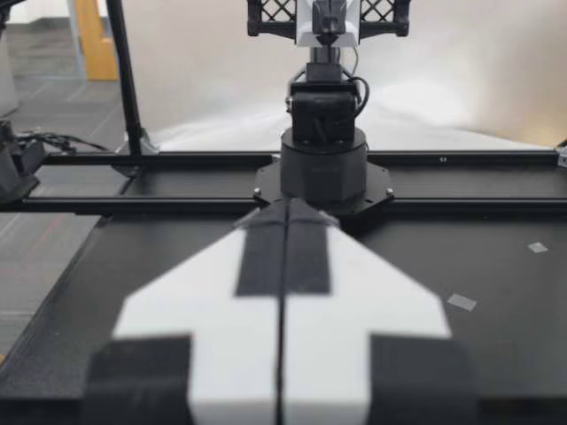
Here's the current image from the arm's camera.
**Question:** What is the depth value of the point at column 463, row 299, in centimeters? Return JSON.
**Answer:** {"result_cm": 66.5}

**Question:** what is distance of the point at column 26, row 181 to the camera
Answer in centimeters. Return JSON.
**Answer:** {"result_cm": 101.5}

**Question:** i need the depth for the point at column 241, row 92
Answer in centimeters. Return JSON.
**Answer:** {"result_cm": 115.6}

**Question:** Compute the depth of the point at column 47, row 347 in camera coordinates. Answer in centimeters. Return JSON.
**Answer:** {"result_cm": 61.0}

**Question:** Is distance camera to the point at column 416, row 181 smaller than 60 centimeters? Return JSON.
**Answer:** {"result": false}

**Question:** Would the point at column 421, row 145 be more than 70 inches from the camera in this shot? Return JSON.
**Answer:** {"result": false}

